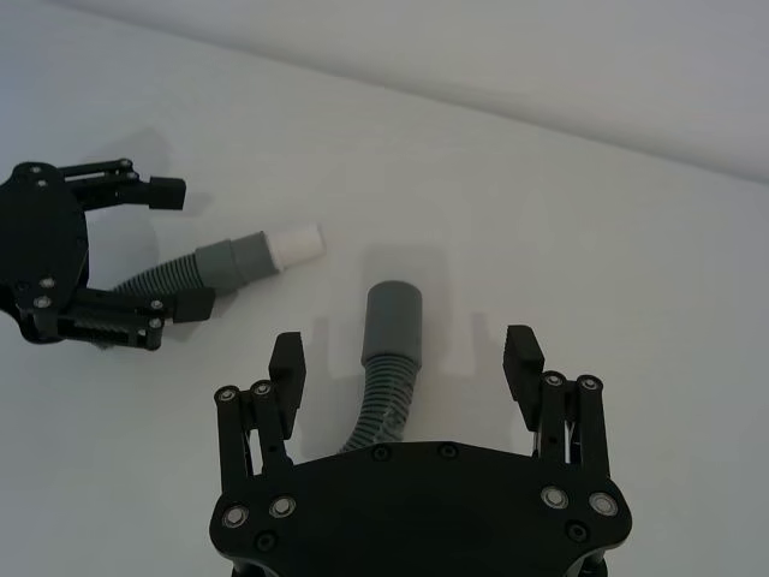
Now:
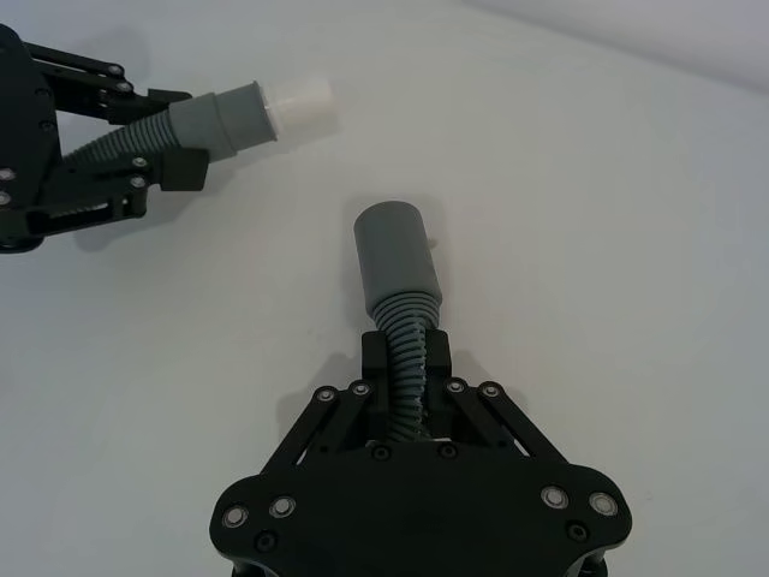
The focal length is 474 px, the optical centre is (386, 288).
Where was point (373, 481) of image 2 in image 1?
on the gripper
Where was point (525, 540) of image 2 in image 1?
on the gripper
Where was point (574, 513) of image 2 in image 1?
on the gripper
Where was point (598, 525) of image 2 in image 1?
on the gripper
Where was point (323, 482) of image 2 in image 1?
on the gripper
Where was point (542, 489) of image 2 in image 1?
on the gripper
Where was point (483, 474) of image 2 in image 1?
on the gripper
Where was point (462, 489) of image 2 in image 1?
on the gripper
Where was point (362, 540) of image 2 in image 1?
on the gripper
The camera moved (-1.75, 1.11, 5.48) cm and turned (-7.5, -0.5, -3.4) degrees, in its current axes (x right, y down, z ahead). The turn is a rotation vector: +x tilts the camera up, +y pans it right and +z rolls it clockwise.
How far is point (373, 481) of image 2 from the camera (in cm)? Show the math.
Match in image 1: it moves with the camera, so can't triangulate
Estimated depth ≈ 10.5 cm
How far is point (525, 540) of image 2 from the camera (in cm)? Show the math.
Match in image 1: it moves with the camera, so can't triangulate
Estimated depth ≈ 9.2 cm
